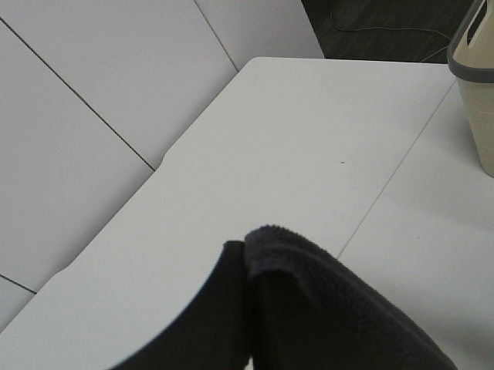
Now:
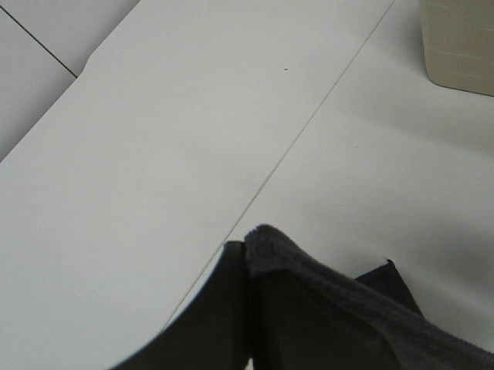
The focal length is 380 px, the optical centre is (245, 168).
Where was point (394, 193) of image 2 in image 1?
[460, 286]
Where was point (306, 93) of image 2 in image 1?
[363, 185]
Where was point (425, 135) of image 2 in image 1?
[486, 227]
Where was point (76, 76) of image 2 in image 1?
[154, 170]
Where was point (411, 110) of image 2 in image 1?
[470, 202]
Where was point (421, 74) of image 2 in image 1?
[476, 167]
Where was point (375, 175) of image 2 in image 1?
[439, 267]
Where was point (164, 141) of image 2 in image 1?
[231, 229]
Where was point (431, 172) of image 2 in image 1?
out of view
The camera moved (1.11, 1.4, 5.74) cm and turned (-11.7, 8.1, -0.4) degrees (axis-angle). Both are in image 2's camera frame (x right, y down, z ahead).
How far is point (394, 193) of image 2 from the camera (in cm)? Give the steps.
Same point in image 1: (460, 286)
Lens distortion: small
Without the rotation = (460, 286) rotated by (11.7, -8.1, 0.4) degrees = (387, 201)
Parallax in y = 201 - 193 = 8 px, too small to triangulate
Depth by eye: about 46.7 cm
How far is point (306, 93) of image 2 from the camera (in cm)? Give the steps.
Same point in image 1: (363, 185)
Lens distortion: small
Without the rotation = (363, 185) rotated by (11.7, -8.1, 0.4) degrees = (307, 108)
Parallax in y = 108 - 93 = 15 px
Pixels from centre = 108 - 168 = -60 px
Depth = (focal length * move down - pixels from centre * move ahead) / parallax = (380 * 1.4 - (-60) * 5.74) / 15 = (532 - (-344.4)) / 15 = 876.4 / 15 = 58.4 cm
